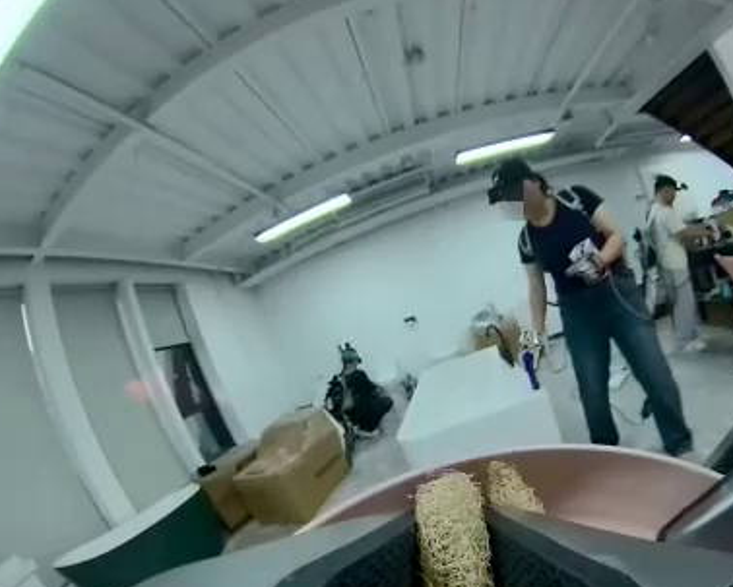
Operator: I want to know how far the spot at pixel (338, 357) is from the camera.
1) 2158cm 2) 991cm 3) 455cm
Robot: 3) 455cm
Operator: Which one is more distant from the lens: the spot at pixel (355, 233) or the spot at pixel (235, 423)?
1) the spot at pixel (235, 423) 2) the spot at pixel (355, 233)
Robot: 2) the spot at pixel (355, 233)
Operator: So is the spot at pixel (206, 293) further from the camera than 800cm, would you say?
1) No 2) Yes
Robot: 1) No
